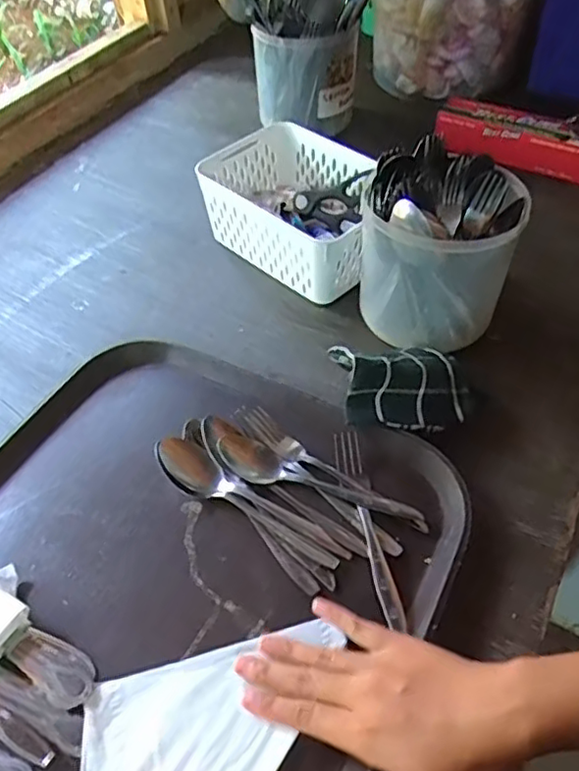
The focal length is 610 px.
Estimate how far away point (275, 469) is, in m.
0.47
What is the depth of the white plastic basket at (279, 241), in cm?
66.0
